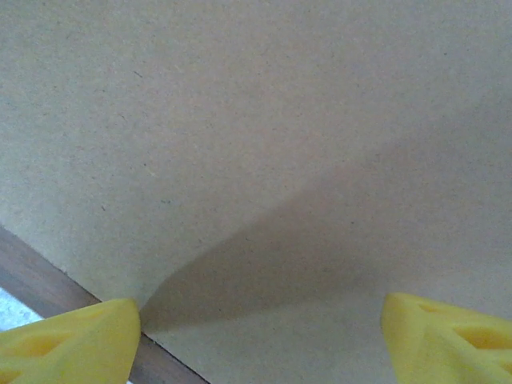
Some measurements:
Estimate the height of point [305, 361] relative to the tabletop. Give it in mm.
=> 0 millimeters
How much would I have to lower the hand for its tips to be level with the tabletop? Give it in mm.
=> 21 millimeters
